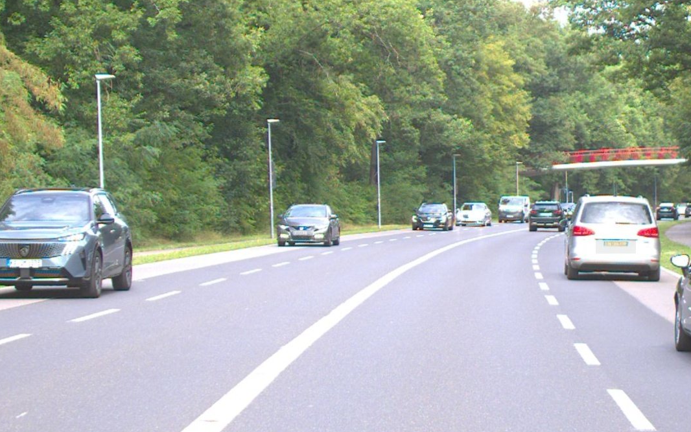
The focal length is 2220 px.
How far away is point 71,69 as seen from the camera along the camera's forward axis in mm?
72056

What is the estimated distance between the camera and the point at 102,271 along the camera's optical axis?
34110 millimetres

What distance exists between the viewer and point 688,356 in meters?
22.8

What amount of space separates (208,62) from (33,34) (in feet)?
25.0

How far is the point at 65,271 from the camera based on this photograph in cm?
3415

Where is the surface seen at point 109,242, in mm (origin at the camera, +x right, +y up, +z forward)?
(-3604, -396, 34111)

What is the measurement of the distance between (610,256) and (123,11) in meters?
31.5

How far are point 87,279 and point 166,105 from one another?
46.2 metres

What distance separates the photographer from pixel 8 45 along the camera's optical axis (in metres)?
61.4

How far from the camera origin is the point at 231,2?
79468mm

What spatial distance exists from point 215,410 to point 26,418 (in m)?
1.47

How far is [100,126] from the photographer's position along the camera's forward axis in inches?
2877

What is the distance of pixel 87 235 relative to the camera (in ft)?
112

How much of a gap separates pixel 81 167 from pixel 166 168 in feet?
16.8

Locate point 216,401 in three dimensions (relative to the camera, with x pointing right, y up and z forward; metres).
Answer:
(-0.99, -1.42, 17.11)

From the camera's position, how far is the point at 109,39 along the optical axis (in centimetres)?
7075

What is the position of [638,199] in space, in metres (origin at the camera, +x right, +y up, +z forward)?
(5.72, 0.32, 43.24)

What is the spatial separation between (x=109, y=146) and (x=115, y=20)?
14.6ft
